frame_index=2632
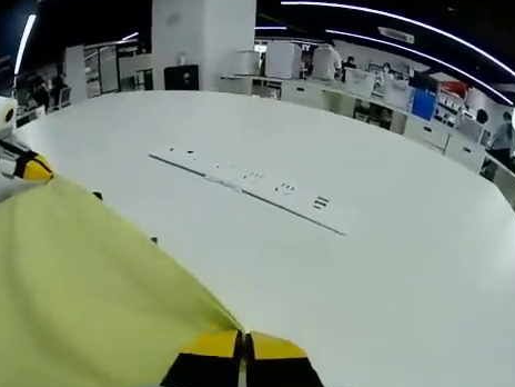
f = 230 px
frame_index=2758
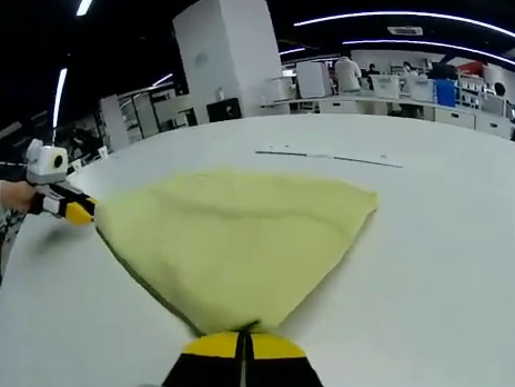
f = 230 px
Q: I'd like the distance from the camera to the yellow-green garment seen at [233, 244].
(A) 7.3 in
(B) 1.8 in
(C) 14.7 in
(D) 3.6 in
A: (A)
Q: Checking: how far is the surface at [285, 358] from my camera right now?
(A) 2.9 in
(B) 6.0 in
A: (A)
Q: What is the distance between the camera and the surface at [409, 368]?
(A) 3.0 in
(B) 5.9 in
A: (A)
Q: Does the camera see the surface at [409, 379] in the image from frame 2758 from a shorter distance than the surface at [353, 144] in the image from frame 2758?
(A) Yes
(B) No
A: (A)
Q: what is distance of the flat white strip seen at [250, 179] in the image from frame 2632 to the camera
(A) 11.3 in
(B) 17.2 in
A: (A)
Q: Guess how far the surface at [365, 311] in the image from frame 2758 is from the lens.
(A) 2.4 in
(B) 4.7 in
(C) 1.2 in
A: (B)
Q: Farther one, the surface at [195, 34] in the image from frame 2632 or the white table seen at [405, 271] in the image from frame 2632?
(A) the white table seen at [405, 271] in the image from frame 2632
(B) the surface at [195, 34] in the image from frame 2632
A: (B)
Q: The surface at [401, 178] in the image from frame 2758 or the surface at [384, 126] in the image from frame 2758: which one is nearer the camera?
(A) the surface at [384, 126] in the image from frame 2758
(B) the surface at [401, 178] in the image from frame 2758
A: (B)
